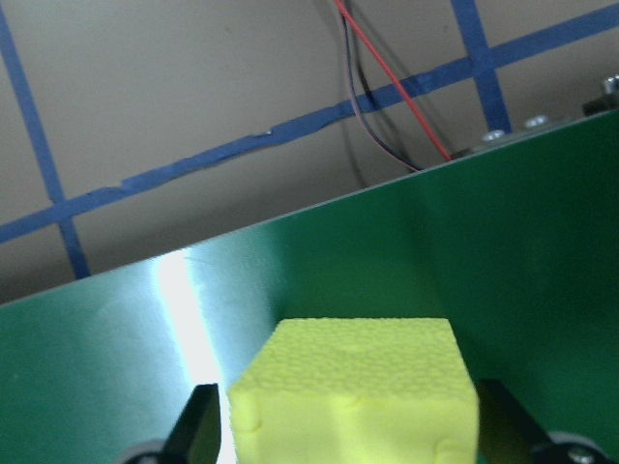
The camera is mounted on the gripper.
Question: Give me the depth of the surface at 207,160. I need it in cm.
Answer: 25

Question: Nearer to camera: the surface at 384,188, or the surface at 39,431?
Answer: surface at 384,188

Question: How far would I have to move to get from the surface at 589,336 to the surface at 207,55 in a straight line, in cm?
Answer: 22

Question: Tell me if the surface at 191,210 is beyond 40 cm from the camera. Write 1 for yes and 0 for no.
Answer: 0

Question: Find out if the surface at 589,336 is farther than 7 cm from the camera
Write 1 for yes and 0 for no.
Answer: 1

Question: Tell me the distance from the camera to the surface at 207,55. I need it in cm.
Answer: 24

